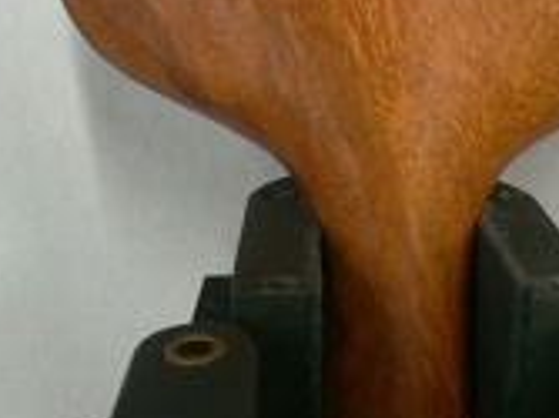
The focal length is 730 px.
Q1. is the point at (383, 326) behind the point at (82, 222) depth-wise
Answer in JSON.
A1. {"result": false}

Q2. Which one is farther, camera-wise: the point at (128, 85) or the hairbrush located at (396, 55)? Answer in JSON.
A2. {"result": "point at (128, 85)"}

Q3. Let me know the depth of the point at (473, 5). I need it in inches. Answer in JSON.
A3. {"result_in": 3.4}

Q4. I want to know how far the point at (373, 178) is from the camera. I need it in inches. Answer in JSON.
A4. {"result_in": 3.5}

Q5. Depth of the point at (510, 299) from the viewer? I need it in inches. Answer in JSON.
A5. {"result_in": 2.9}

